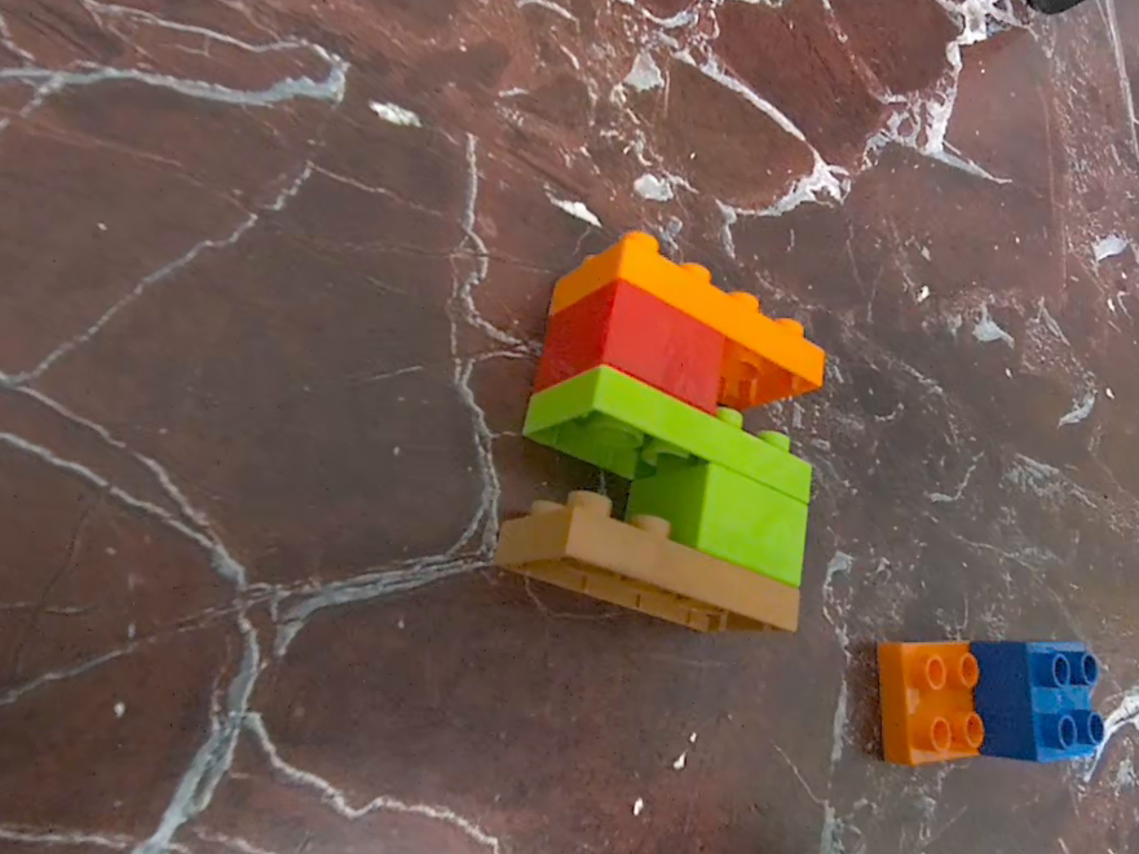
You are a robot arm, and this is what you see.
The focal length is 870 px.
The camera is separated from the small blue lego brick @ column 1032, row 680 by 10 in.
